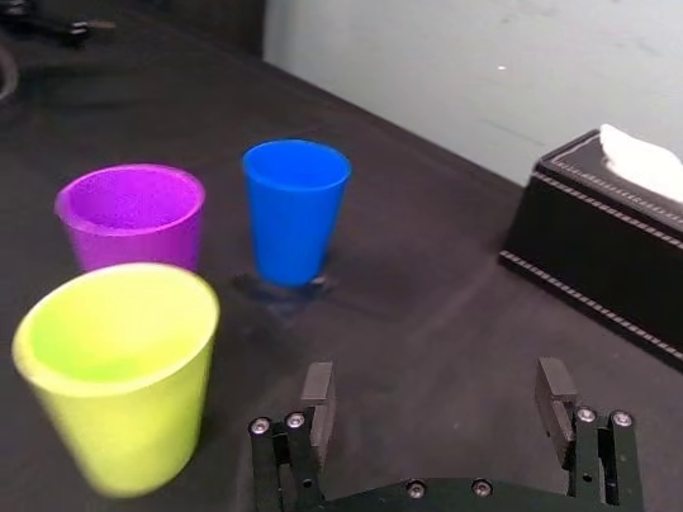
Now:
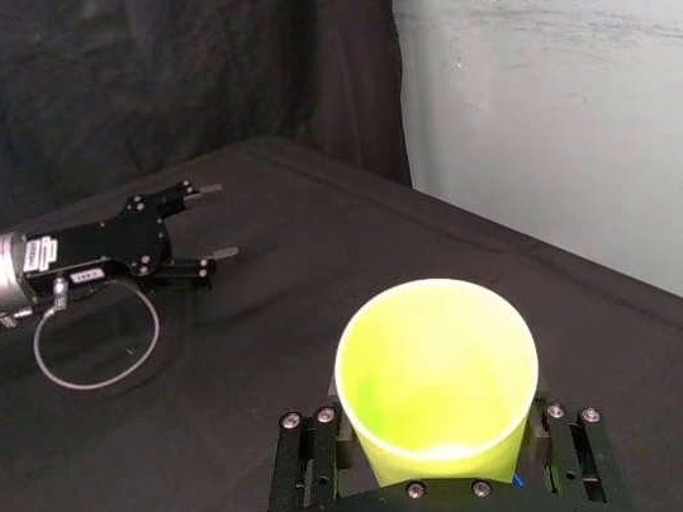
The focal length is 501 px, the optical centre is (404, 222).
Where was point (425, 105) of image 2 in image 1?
[287, 16]
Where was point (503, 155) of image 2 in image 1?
[350, 74]
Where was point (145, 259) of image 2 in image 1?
[16, 2]
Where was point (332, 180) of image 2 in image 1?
[192, 40]
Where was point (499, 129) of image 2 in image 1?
[351, 50]
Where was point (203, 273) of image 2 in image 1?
[76, 31]
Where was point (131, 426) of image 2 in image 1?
out of view
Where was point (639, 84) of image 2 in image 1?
[466, 28]
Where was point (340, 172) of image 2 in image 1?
[200, 37]
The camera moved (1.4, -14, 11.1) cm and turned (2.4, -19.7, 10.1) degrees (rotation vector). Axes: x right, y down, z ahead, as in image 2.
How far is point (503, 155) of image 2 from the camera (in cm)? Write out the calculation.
In image 1: (350, 74)
Lens distortion: small
With the camera's turn undone = (350, 74) rotated by (-2.4, 19.7, -10.1) degrees = (500, 91)
Disparity in y = 91 - 155 = -64 px
Pixels from centre = 91 - 222 = -131 px
Depth = (focal length * move down - pixels from centre * move ahead) / disparity = (501 * (-14) - (-131) * 11.1) / (-64) = (-7014 - (-1454.1)) / (-64) = -5559.9 / (-64) = 86.9 cm
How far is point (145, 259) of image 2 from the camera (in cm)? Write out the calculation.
In image 1: (16, 2)
Lens distortion: small
With the camera's turn undone = (16, 2) rotated by (-2.4, 19.7, -10.1) degrees = (220, 107)
Disparity in y = 107 - 259 = -152 px
Pixels from centre = 107 - 222 = -115 px
Depth = (focal length * move down - pixels from centre * move ahead) / disparity = (501 * (-14) - (-115) * 11.1) / (-152) = (-7014 - (-1276.5)) / (-152) = -5737.5 / (-152) = 37.7 cm
